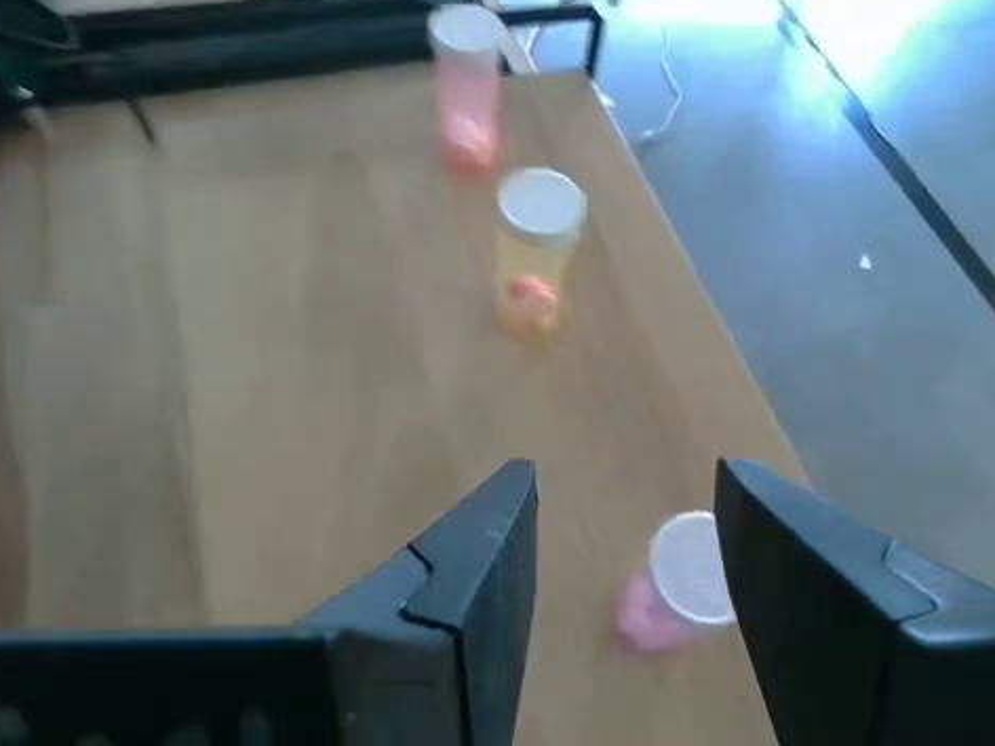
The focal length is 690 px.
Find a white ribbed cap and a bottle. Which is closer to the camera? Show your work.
White ribbed cap: pixel (466, 30), depth ≈ 24.9 cm
Bottle: pixel (542, 199), depth ≈ 21.1 cm
Depths: 21.1 < 24.9
Closer: bottle
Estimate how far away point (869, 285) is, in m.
1.577
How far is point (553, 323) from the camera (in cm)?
26.2
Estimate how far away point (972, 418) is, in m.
1.430
